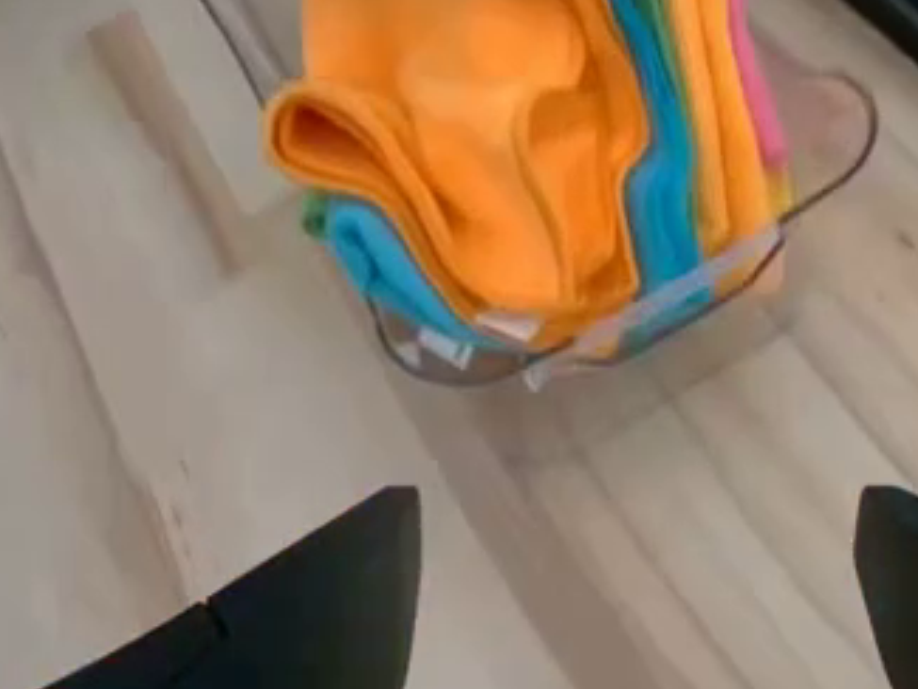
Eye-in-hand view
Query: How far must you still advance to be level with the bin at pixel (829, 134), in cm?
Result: I'd say 33.6 cm.
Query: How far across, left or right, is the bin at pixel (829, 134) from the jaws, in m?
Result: Something like 0.109 m to the right.
